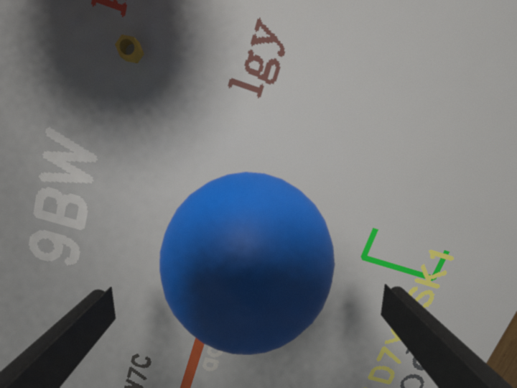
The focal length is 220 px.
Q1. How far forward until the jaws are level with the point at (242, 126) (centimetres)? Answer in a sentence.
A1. The along-axis distance from the fingertips to the point at (242, 126) works out to 4.3 centimeters.

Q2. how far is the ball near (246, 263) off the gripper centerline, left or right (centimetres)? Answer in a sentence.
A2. Centering the tool tip on the ball near (246, 263) calls for a sideways translation of 0.1 centimeters to the left.

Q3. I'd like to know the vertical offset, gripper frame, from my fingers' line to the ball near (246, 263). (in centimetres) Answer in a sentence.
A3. In tool coordinates, the vertical delta from the gripper's pointing axis to the ball near (246, 263) is 2.8 centimeters up.

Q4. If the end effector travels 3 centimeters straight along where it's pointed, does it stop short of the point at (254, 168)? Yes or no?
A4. yes

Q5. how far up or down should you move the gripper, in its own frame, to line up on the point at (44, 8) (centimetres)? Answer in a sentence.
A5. The gripper's vertical error to the point at (44, 8), expressed in its own frame, is 12.2 centimeters up.

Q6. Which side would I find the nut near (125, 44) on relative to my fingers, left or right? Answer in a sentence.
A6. To bring the tool in line with the nut near (125, 44), nudge it left.

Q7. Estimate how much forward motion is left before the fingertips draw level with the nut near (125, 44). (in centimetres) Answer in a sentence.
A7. Along the tool axis, the nut near (125, 44) sits beyond the tool tip by 4.2 centimeters.

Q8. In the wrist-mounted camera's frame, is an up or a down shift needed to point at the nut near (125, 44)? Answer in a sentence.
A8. In the camera picture, the jaws need to travel toward the nut near (125, 44) by going up.

